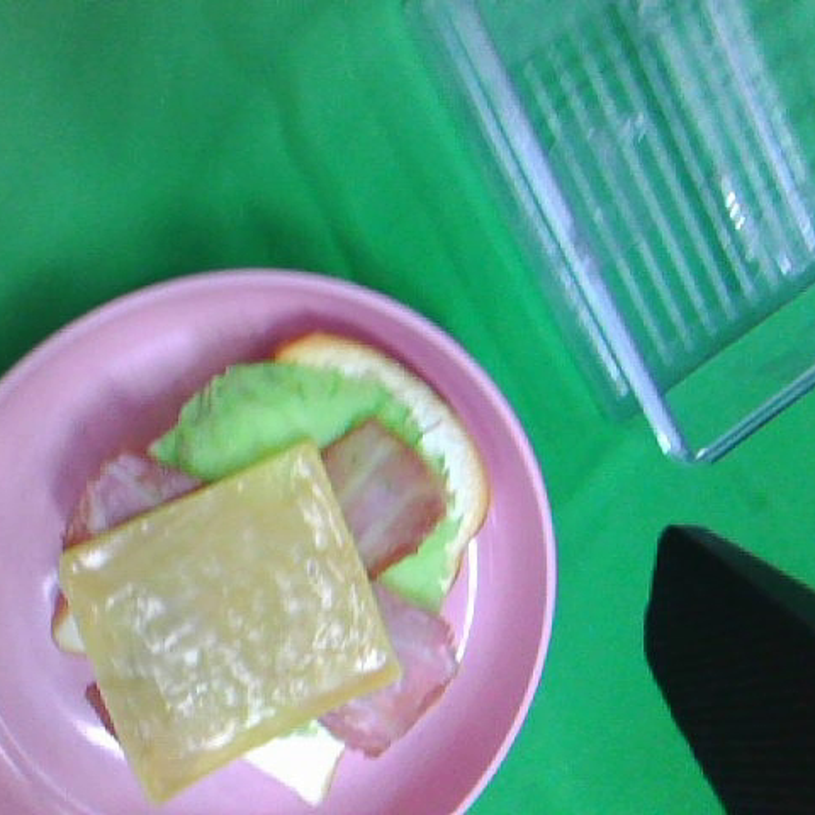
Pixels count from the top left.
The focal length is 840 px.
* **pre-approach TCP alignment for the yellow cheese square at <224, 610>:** left 26mm / down 91mm
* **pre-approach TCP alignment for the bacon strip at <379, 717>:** right 23mm / down 131mm
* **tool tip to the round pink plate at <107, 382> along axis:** 152mm
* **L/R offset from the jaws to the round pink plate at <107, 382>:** left 65mm
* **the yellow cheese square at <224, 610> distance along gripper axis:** 117mm
